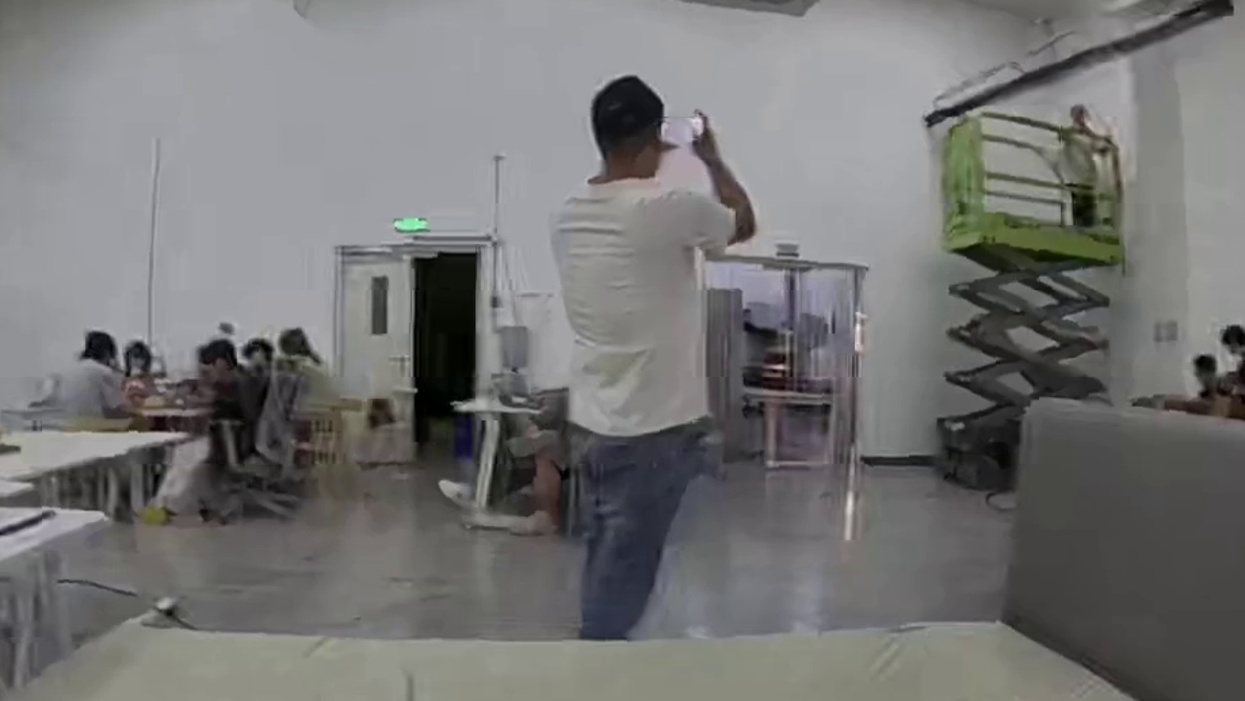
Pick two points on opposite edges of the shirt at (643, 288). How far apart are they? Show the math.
Real size ≈ 60.5 cm
Edge pixels: (643, 181), (643, 434)
Size in pixels = 434 − 181 = 253 px
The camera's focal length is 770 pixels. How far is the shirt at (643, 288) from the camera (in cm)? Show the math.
Distance from the camera = focal length × real size / size in pixels = 770 × 60.5 / 253 = 184.1 cm
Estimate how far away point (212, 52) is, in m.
6.14
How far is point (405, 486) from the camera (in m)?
5.90
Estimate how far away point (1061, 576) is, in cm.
139.6
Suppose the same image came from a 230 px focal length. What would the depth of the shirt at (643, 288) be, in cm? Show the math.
Distance from the camera = focal length × real size / size in pixels = 230 × 60.5 / 253 = 55.0 cm
